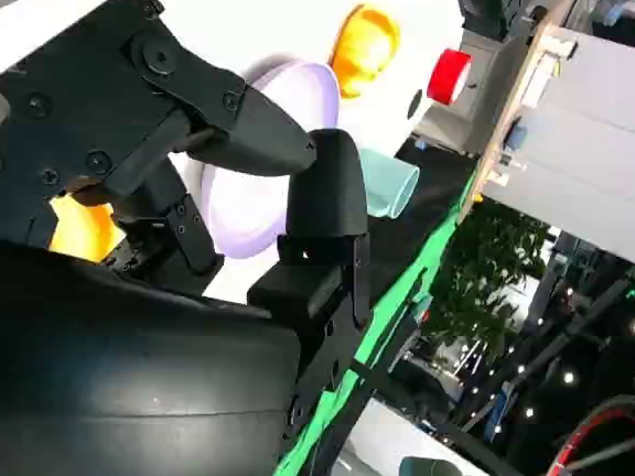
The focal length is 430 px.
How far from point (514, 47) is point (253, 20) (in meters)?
2.064

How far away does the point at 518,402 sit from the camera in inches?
195.31

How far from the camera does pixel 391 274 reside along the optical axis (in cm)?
94.6

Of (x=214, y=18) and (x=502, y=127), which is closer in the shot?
(x=214, y=18)

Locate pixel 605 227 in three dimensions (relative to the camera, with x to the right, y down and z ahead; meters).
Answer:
(1.550, -0.057, 2.338)

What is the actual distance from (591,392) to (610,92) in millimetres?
3760

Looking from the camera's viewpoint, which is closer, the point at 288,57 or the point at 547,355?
the point at 288,57

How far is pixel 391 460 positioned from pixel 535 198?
5.251ft

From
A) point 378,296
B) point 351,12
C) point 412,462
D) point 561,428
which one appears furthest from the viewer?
point 561,428

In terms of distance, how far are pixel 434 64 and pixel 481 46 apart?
153.5 centimetres

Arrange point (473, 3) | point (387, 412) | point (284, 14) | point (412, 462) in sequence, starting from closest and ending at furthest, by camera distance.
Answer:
point (473, 3)
point (284, 14)
point (412, 462)
point (387, 412)

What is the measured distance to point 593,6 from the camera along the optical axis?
6.760 feet

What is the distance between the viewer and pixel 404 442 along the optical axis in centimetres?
185.5

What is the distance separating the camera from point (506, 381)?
16.208 feet

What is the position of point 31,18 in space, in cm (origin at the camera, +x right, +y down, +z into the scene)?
(-12.4, -9.5, 18.1)

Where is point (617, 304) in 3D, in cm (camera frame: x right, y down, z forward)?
(302.9, 67.4, 438.8)

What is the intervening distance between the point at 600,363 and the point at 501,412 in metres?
1.180

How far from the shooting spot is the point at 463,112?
2239 mm

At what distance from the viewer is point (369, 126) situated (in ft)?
2.029

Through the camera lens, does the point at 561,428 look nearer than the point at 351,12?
No

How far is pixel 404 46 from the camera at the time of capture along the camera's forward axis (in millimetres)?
586

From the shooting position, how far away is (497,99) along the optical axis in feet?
6.975

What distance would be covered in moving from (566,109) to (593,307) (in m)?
3.148
